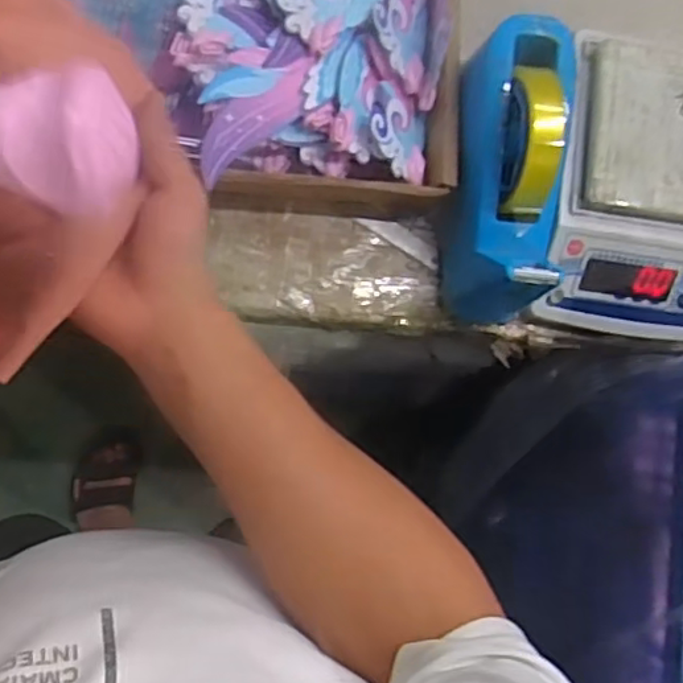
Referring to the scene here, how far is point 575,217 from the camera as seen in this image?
56.5 cm

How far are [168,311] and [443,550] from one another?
0.578ft

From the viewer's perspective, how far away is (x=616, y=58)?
1.843 ft

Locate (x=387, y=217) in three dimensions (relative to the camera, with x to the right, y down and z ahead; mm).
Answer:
(36, -98, 598)

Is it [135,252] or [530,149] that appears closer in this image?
[135,252]

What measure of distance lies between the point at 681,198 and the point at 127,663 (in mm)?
488

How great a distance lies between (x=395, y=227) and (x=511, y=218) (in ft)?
0.353

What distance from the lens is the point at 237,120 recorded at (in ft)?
1.688

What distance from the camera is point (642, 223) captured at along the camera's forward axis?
56.5cm

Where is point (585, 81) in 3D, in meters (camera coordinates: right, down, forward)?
(0.186, -0.198, 0.579)

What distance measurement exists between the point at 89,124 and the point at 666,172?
1.479 ft

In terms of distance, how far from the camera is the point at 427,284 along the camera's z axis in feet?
1.967

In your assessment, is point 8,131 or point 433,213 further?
point 433,213

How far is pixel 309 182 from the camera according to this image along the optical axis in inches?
21.42

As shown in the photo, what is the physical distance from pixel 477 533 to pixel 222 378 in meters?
0.480

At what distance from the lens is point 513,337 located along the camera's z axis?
0.610 metres

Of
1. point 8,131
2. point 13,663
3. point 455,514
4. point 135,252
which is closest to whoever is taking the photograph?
point 8,131

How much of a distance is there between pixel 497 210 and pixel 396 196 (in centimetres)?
7.9

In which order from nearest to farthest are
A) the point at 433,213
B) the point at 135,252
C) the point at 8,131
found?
the point at 8,131
the point at 135,252
the point at 433,213

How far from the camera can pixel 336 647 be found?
354 millimetres

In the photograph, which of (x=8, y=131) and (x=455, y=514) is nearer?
(x=8, y=131)

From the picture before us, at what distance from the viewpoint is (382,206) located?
58.5 centimetres

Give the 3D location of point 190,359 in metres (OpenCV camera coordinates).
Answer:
(-0.074, 0.009, 0.366)
